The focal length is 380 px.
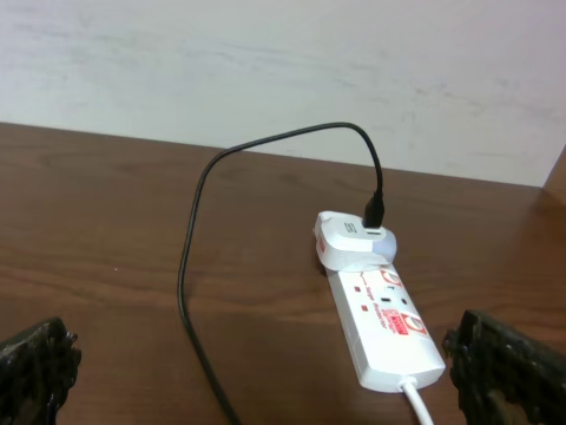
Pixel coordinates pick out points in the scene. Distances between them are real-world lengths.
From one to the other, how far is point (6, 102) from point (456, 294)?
0.653m

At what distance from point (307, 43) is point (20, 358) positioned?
0.552 m

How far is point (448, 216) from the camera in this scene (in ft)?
1.765

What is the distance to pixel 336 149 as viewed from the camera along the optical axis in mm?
642

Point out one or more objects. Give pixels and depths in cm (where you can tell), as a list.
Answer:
- white cord [418, 403]
- charger [190, 237]: 36.0 cm
- rounded white plug [353, 237]: 34.9 cm

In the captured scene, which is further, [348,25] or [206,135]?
[206,135]

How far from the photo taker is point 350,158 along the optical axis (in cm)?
65.3

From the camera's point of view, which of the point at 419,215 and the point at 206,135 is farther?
the point at 206,135

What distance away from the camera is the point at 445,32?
56.1 centimetres

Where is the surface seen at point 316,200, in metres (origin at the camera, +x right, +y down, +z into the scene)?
(0.043, -0.016, 0.511)

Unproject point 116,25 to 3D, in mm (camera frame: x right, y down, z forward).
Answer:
(-228, -256, 504)

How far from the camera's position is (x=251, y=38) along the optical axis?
53.4cm

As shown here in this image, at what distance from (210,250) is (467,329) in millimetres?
311

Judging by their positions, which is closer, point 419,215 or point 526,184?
point 419,215

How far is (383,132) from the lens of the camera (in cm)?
63.3

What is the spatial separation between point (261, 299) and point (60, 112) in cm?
44.9

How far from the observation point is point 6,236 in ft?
1.136

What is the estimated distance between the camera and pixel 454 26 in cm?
55.9
